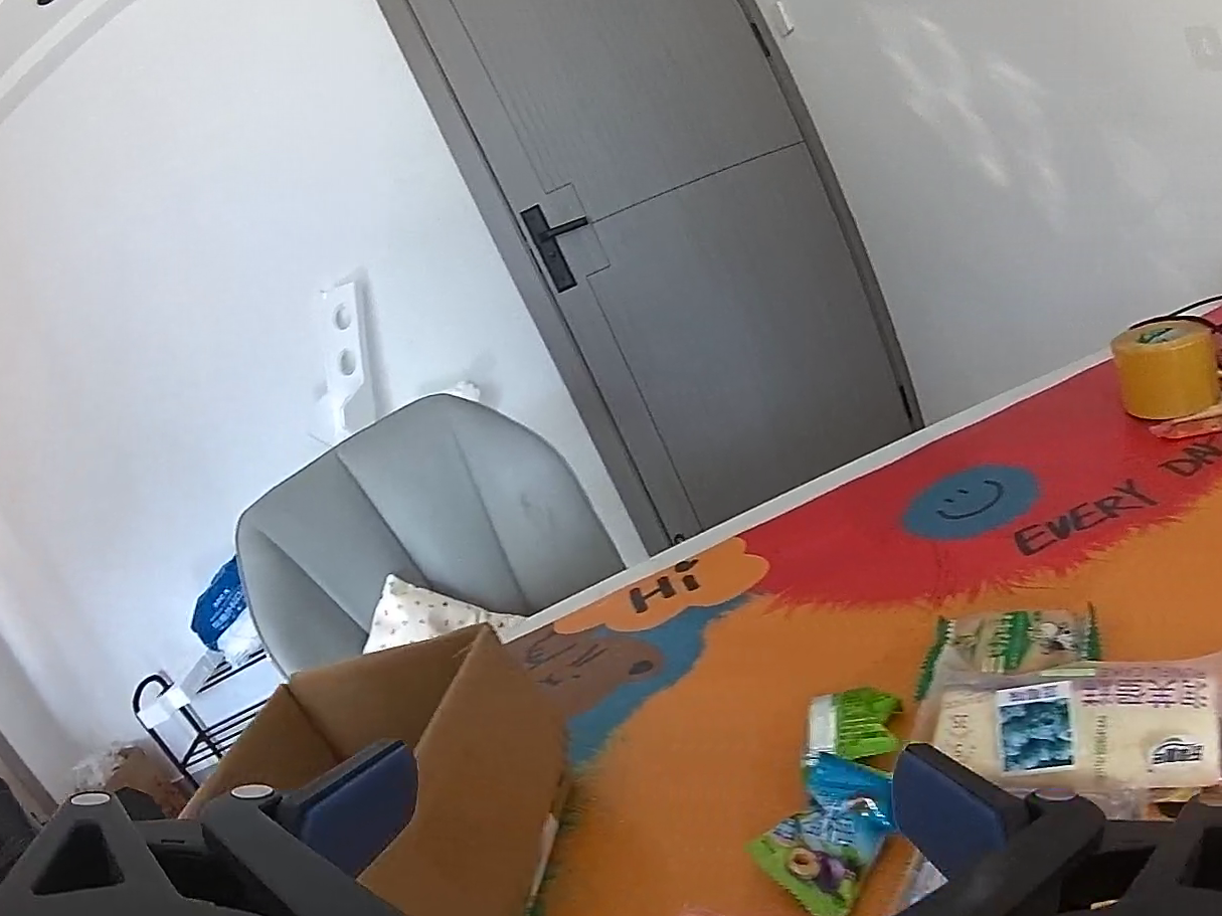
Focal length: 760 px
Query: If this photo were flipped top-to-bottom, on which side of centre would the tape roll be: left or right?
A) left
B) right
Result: B
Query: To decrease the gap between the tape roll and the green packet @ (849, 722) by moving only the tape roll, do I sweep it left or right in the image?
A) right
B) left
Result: B
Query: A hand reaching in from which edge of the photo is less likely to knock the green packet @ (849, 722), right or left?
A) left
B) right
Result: A
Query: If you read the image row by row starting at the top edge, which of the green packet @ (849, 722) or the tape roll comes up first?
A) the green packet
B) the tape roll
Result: B
